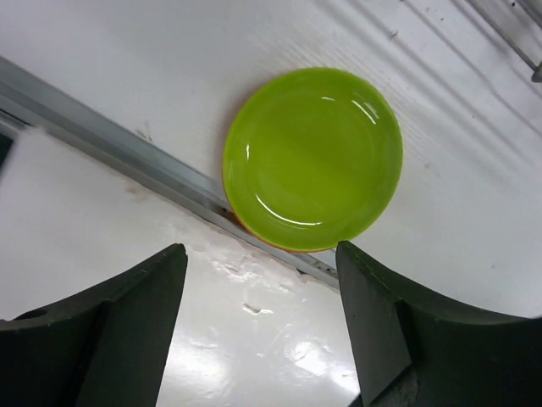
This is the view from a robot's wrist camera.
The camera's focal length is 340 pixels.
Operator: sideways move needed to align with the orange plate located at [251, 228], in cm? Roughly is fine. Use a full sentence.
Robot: The left/right gap between the gripper fingers and the orange plate located at [251, 228] measures 1 centimeter to the left.
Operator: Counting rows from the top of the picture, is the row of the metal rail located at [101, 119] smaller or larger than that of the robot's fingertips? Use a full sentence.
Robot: The row number is smaller for the metal rail located at [101, 119].
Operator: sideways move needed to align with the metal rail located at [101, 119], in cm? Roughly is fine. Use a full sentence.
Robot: The left/right gap between the gripper fingers and the metal rail located at [101, 119] measures 13 centimeters to the left.
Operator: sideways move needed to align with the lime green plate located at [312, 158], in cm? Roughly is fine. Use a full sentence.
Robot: The left/right gap between the gripper fingers and the lime green plate located at [312, 158] measures 4 centimeters to the right.
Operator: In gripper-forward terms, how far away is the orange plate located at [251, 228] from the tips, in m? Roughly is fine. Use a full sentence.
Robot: Along the gripper's pointing direction, the orange plate located at [251, 228] lies ahead of the fingertips by 0.09 meters.
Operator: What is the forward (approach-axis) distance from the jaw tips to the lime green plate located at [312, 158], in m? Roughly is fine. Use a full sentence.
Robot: The forward offset of the lime green plate located at [312, 158] from the gripper's fingertips along the tool axis is 0.13 meters.
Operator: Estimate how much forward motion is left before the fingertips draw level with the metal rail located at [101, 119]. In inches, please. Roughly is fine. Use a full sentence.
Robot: The approach depth from the fingertips to the metal rail located at [101, 119] is about 5 inches.
